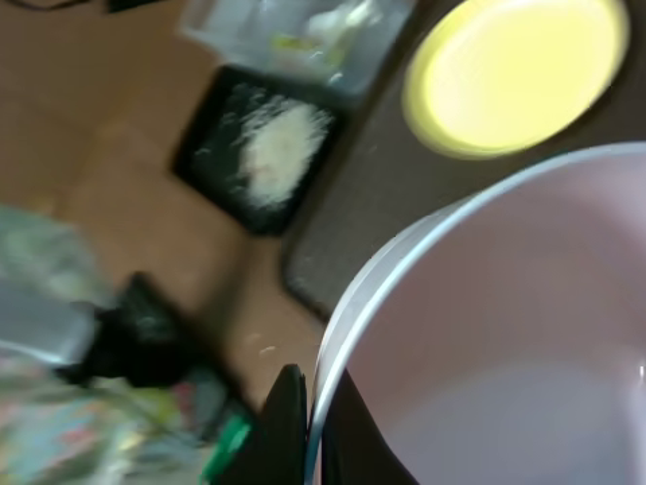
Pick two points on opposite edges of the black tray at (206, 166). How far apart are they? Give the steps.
True size ≈ 20.0 cm
Edge pixels: (222, 209), (291, 81)
Size in the image = √((291 - 222)² + (209 - 81)²) = 145 px
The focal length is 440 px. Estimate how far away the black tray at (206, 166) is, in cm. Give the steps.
Distance from the camera = focal length · true size / size in the image = 440 · 20.0 / 145 = 60.7 cm
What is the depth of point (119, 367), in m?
0.471
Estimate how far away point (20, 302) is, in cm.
39.9
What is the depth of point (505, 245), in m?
0.124
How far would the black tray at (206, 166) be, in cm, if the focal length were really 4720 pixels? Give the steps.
Distance from the camera = focal length · true size / size in the image = 4720 · 20.0 / 145 = 651.0 cm
